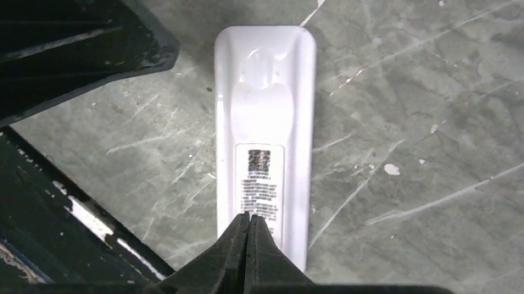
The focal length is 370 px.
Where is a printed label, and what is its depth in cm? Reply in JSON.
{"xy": [260, 157], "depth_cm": 17.8}
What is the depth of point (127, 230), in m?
0.228
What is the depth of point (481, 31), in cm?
17.1
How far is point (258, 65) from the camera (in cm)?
17.0
